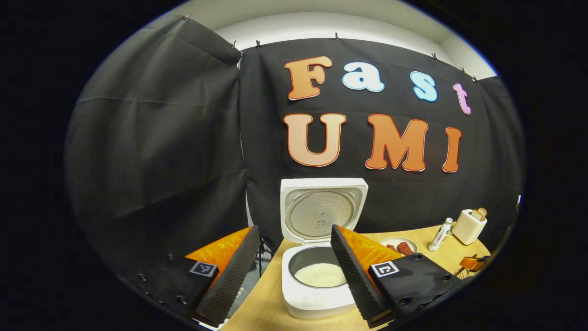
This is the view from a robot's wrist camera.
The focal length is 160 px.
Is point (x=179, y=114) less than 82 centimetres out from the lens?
yes
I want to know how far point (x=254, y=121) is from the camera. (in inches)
about 35.4 inches
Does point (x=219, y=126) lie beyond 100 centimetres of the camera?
no
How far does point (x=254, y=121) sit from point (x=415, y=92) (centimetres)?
about 100.2 centimetres
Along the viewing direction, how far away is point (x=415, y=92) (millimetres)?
about 577 millimetres
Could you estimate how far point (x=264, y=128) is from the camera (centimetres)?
about 90.4 centimetres
